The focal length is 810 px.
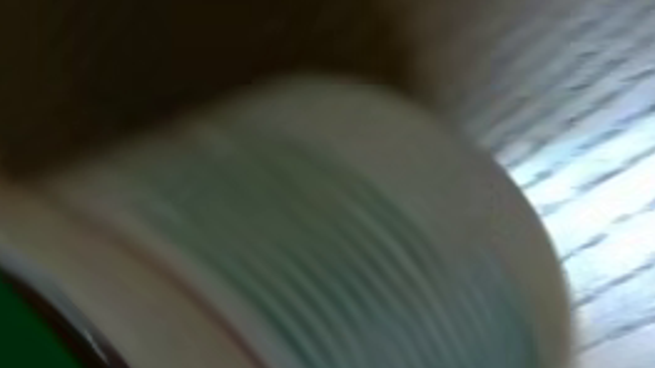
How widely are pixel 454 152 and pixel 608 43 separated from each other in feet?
0.086

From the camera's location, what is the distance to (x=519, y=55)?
128 millimetres

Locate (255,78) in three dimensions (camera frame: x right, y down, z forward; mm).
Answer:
(-12, -17, 132)

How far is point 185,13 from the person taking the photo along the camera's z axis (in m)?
0.128

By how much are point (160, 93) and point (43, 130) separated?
2.3 centimetres

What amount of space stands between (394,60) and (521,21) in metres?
0.019

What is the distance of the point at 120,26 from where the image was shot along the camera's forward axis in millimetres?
129

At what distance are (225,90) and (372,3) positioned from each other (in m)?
0.027

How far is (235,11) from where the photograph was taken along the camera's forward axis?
0.127 metres

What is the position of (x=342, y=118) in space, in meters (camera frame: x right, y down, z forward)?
(0.002, -0.010, 0.123)

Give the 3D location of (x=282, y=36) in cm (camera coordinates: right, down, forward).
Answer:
(-0.7, -2.3, 12.9)

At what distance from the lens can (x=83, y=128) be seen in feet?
0.451

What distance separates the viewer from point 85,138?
0.453 ft

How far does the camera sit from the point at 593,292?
14.5 centimetres

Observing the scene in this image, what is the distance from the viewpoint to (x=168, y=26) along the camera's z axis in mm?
129

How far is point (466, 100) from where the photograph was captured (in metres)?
0.132
